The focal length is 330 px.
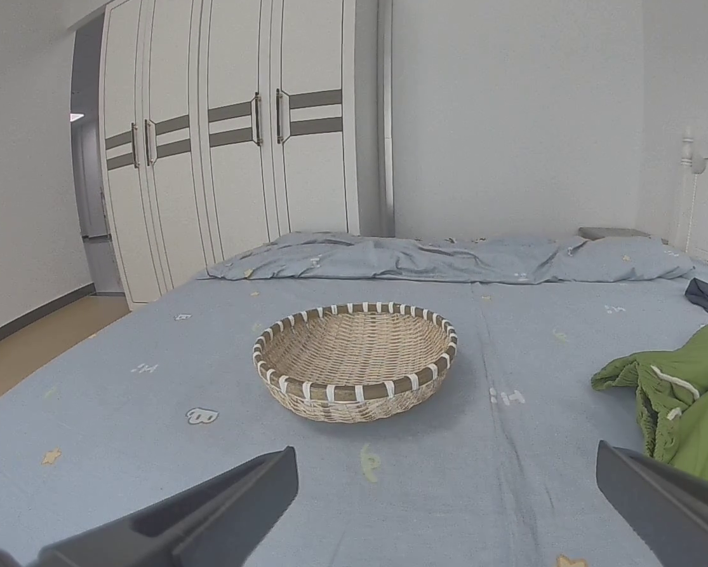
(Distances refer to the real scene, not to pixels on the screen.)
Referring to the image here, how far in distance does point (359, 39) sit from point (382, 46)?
0.404 m

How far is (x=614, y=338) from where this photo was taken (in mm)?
472

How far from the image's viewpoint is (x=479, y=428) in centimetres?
34.5

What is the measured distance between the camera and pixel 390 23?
1.578 m

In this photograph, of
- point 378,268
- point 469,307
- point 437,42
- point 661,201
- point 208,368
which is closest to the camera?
point 208,368

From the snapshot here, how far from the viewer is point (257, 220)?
62.56 inches

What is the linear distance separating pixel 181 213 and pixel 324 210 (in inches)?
31.25

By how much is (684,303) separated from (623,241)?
0.414m

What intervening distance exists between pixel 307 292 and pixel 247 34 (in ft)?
4.253

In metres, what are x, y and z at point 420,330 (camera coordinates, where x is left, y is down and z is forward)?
(-0.103, 0.075, 0.513)

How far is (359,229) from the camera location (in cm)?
149.0

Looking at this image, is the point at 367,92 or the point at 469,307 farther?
the point at 367,92

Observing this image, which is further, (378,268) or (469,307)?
(378,268)

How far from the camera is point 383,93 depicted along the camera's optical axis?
5.595 feet

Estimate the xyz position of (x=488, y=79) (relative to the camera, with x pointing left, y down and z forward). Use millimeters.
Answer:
(-689, -1158, 1559)

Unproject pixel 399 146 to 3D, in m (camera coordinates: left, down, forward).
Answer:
(-0.235, -0.784, 1.801)

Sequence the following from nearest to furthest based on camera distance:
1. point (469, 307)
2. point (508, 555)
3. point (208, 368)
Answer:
point (508, 555) → point (208, 368) → point (469, 307)

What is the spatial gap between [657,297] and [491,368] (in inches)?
23.22

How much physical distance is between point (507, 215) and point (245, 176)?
1417 millimetres

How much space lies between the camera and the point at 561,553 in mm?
180

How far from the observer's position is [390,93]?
1.706 metres

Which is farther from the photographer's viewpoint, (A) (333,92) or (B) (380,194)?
(B) (380,194)

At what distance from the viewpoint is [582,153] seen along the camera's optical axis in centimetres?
152.0
